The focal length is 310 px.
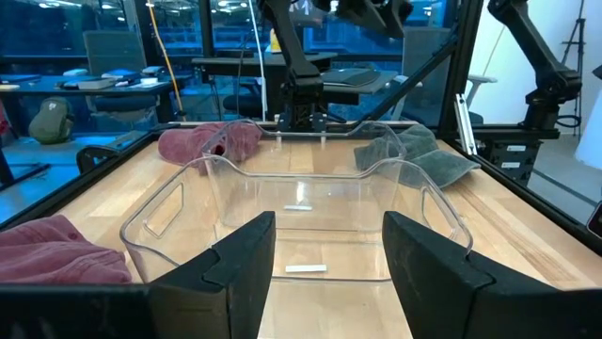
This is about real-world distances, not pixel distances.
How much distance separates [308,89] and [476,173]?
387 mm

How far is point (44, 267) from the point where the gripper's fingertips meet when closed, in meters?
0.296

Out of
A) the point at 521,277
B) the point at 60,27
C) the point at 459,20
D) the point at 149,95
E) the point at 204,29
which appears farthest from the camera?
the point at 60,27

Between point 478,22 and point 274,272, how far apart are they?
2.182ft

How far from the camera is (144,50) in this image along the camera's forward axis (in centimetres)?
282.3

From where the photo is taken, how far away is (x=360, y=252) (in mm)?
363

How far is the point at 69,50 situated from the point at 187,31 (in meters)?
1.331

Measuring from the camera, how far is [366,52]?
9.700ft

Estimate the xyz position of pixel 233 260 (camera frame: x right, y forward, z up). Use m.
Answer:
(-0.015, 0.067, -0.019)

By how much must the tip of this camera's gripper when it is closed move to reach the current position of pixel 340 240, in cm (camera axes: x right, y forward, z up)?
(3.6, 27.6, -6.7)

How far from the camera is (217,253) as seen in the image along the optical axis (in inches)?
2.76

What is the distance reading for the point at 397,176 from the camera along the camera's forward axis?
1.191 feet

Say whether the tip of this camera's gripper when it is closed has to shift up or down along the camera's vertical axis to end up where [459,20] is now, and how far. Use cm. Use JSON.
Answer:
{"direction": "up", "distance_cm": 34.9}

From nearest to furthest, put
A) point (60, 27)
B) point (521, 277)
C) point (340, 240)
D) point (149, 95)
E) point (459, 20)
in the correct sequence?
point (521, 277) → point (340, 240) → point (459, 20) → point (149, 95) → point (60, 27)

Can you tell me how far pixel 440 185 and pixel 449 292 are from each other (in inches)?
18.90

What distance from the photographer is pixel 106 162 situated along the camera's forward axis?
583 mm

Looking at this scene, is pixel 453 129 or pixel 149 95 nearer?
pixel 453 129

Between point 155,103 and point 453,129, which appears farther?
point 155,103

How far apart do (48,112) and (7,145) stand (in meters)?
0.776

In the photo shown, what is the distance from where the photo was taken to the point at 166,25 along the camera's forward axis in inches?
108.34

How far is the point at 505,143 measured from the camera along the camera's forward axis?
0.759 meters

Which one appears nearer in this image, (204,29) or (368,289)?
(368,289)

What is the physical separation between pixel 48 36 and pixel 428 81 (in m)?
3.770

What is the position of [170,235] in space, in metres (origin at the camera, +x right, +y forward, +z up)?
(-0.172, 0.392, -0.081)

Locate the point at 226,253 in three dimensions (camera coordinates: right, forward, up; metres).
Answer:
(-0.018, 0.070, -0.019)

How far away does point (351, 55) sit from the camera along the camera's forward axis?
2.970 meters

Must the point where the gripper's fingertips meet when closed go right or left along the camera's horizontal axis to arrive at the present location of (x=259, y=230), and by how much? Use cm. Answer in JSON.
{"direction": "left", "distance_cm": 2.3}
